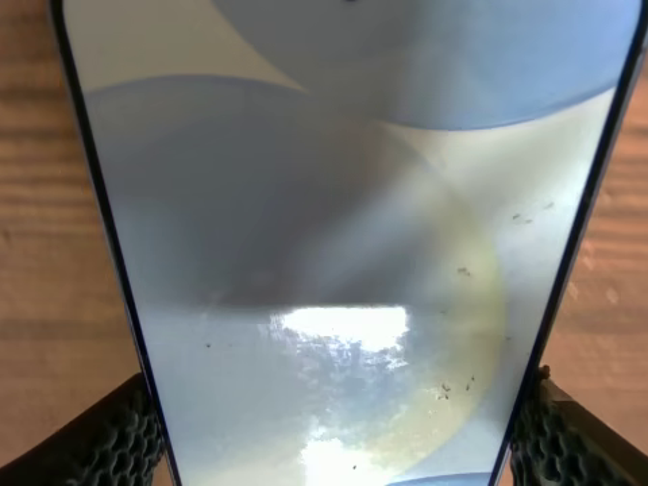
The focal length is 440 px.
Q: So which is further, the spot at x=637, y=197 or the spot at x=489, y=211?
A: spot at x=637, y=197
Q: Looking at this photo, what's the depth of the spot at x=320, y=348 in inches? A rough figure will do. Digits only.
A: 3
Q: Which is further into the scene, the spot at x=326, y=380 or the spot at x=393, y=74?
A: spot at x=326, y=380
